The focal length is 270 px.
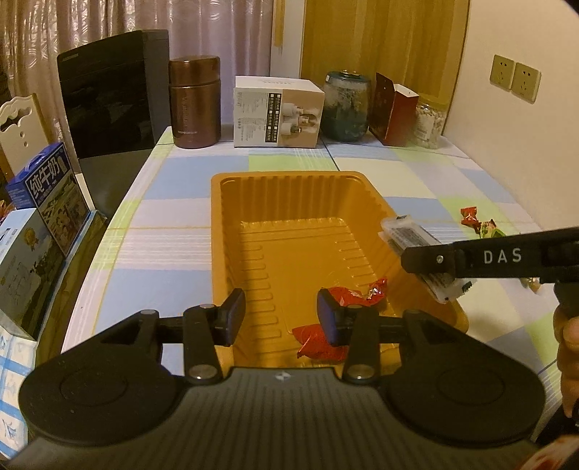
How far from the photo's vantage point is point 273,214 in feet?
1.229

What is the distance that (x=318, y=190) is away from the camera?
373mm

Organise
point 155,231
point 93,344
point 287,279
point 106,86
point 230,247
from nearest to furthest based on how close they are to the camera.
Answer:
point 93,344
point 230,247
point 287,279
point 155,231
point 106,86

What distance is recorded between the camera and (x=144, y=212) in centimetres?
37.7

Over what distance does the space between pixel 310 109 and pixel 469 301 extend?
0.458 m

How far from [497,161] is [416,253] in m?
0.656

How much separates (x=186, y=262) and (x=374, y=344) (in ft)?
0.915

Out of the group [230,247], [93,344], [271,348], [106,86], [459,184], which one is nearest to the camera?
[93,344]

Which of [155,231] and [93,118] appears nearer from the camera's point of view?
[155,231]

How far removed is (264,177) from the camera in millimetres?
348

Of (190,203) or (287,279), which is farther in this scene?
(190,203)

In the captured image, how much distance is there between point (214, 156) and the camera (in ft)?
1.714

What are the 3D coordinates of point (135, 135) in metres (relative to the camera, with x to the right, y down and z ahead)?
(-0.447, -0.285, 0.705)

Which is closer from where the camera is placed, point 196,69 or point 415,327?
point 415,327

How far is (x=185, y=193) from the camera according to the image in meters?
0.419

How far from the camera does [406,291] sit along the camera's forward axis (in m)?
0.265

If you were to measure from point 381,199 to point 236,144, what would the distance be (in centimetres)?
34.4

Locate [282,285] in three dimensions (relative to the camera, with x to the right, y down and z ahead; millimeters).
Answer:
(0, 64, 298)

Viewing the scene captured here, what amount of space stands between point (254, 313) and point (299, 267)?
0.084 meters

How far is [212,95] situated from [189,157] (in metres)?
0.142

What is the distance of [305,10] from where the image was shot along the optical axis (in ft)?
1.631

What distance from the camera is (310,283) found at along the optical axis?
11.94 inches

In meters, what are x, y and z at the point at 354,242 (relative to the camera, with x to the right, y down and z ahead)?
(0.100, 0.019, 0.360)
